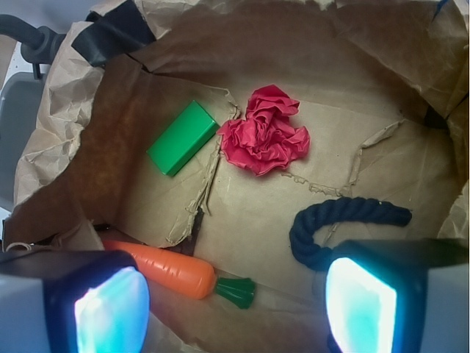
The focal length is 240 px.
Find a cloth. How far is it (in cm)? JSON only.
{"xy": [260, 143], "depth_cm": 16.8}
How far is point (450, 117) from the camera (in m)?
0.127
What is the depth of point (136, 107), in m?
0.228
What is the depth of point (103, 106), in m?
0.191
